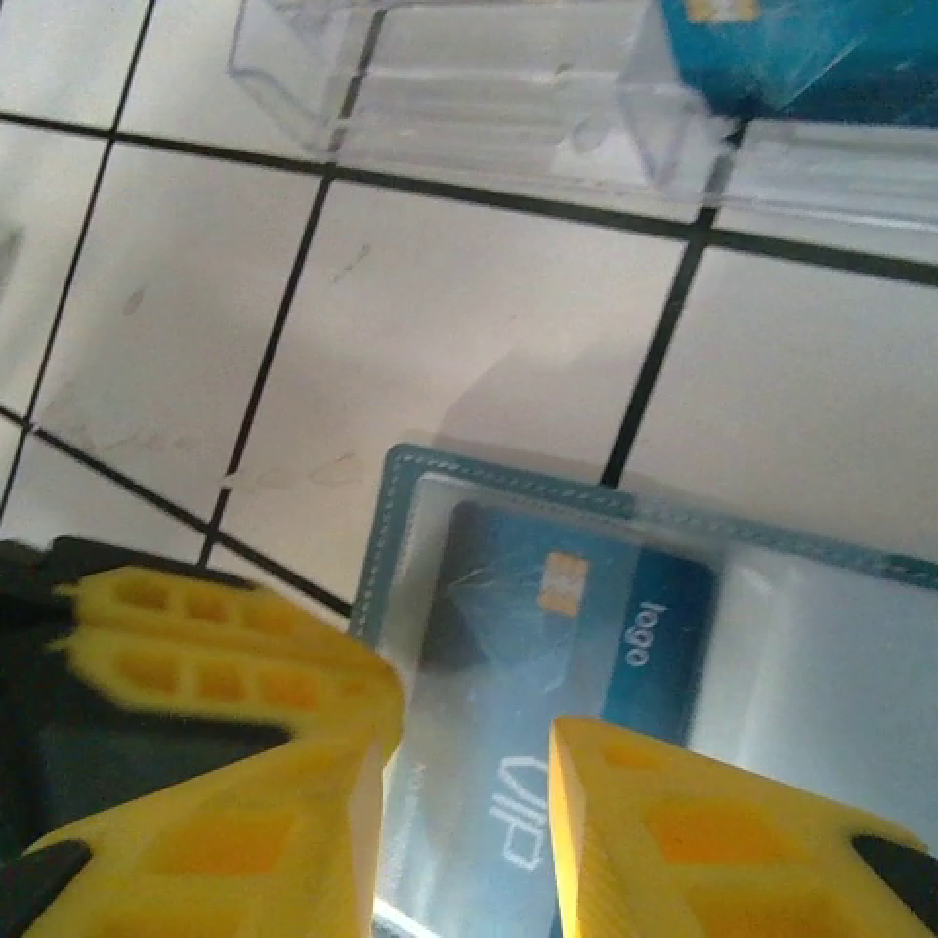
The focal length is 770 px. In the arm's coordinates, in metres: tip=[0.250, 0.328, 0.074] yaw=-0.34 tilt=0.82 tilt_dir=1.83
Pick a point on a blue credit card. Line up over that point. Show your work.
Blue credit card: at (555, 616)
Where the gripper would land: (614, 713)
Offset right in the picture ~ -0.009 m
Offset up in the picture ~ 0.017 m
Picture right, in the arm's axes = (cos(yaw), sin(yaw)) = (cos(-0.34), sin(-0.34)) = (0.943, -0.333)
Picture up, in the arm's axes = (-sin(yaw), cos(yaw)) = (0.333, 0.943)
Move = offset right * picture right + offset up * picture up = -0.009 * (0.943, -0.333) + 0.017 * (0.333, 0.943) = (-0.003, 0.019) m
New position = tip + move = (0.250, 0.328) + (-0.003, 0.019) = (0.247, 0.347) m
Length of the move = sqrt((-0.003)**2 + 0.019**2) = 0.019 m
Lined up to begin with (within 0.02 m)? 0.019 < 0.02, so yes
